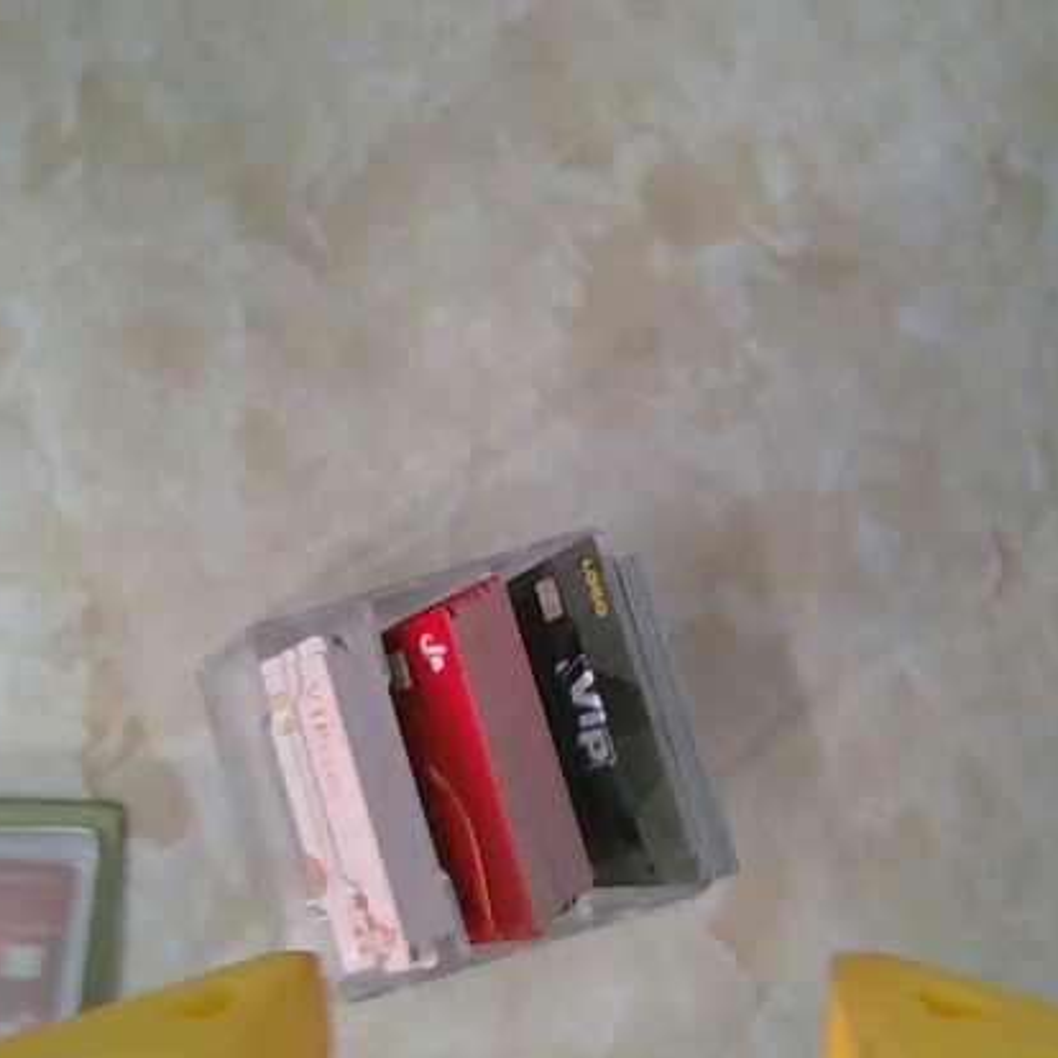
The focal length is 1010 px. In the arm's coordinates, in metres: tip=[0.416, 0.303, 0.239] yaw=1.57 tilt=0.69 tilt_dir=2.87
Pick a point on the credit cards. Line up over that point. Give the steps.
Credit cards: pixel (484, 770)
Going straight down, the gripper lands at: (422, 900)
Offset right in the image ~ 0.013 m
Offset up in the image ~ 0.033 m
Image right, in the arm's axes = (cos(yaw), sin(yaw)) = (cos(1.57), sin(1.57)) = (0.001, 1.000)
Image up, in the arm's axes = (-sin(yaw), cos(yaw)) = (-1.000, 0.001)
Move = offset right * image right + offset up * image up = 0.013 * (0.001, 1.000) + 0.033 * (-1.000, 0.001) = (-0.033, 0.013) m
Goal = tip + move = (0.416, 0.303) + (-0.033, 0.013) = (0.383, 0.316) m
Length of the move = sqrt((-0.033)**2 + 0.013**2) = 0.035 m
Already lined up (within 0.02 m)? 0.035 >= 0.02, so no
